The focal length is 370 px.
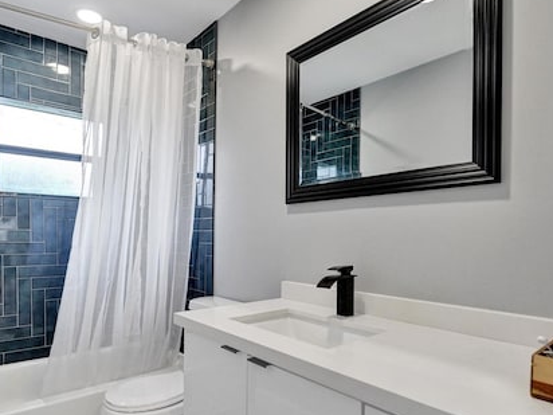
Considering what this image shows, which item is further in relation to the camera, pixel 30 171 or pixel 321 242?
pixel 30 171

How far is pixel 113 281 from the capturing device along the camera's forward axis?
193 cm

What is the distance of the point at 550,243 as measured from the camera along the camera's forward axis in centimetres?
105

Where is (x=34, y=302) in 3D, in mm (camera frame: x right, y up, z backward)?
(-1635, -643, -2333)

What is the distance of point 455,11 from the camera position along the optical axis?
128 centimetres

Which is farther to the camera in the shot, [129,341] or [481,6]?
[129,341]

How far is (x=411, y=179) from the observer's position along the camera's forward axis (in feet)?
4.39

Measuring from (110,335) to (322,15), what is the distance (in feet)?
6.35

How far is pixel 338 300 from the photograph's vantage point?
141 cm

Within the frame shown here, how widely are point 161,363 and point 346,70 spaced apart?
6.12 ft

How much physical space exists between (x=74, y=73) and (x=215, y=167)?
4.26 ft

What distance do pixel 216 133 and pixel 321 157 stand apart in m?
0.92

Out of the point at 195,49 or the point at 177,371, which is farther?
the point at 195,49

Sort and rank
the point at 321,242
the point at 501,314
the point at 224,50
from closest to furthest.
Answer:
the point at 501,314 → the point at 321,242 → the point at 224,50

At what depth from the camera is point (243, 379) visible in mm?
1080

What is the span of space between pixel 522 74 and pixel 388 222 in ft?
1.93

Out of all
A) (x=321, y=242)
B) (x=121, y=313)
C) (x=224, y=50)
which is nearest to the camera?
(x=321, y=242)

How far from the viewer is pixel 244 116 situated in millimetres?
2099

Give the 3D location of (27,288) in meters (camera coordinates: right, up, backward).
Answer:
(-1.66, -0.54, -2.31)

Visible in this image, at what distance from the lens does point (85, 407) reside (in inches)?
71.7

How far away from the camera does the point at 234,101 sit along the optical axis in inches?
86.1

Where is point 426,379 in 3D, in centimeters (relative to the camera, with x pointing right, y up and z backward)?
(31, -36, -79)

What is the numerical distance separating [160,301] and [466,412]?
5.74 ft
